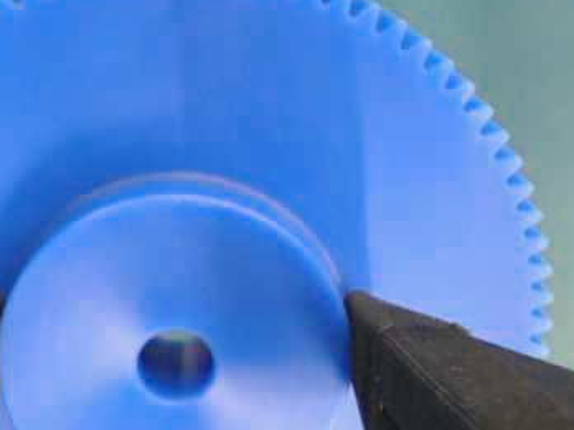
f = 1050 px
For the surface at column 475, row 18 and the surface at column 58, row 127, which is farther from the camera?
the surface at column 475, row 18
I'd like the distance from the camera to the surface at column 353, row 221.
around 6.6 inches
Using depth, how far is the surface at column 353, row 221 from the surface at column 61, row 116?
around 1.9 inches
What depth does the camera see the surface at column 216, row 132 at?
around 6.4 inches
From the camera, how far is the surface at column 370, row 325?
around 5.9 inches
What's the distance to the surface at column 40, row 290 from the camera position?
around 6.0 inches
I want to know how far the surface at column 40, row 290 is from the surface at column 58, row 127.
around 1.0 inches
Camera distance of the surface at column 61, row 116?
around 6.3 inches
